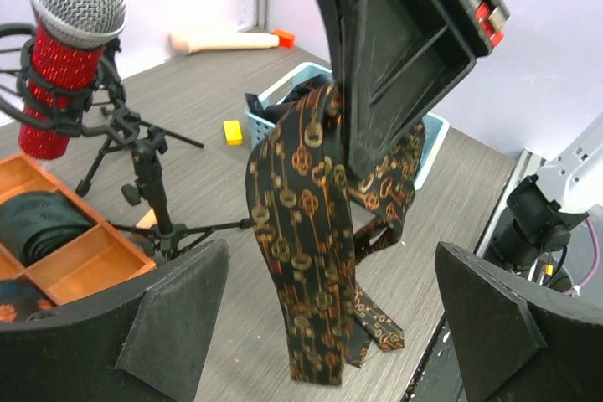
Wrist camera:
Query: From the fingertips, how far forward (along the gripper axis) is the short tripod at x=167, y=234 in metres?
Result: Roughly 0.154 metres
Query: How far does the hand have to reach forward to get level with the wooden compartment tray at x=98, y=260 in metres?
Result: Roughly 0.150 metres
Query: In order to align with the wooden compartment tray at x=98, y=260, should the arm translate left or right?
Result: Left
Query: What left-right shift would put the TCP in line with the short tripod at x=167, y=234 in metres?
Result: Left 0.188 metres
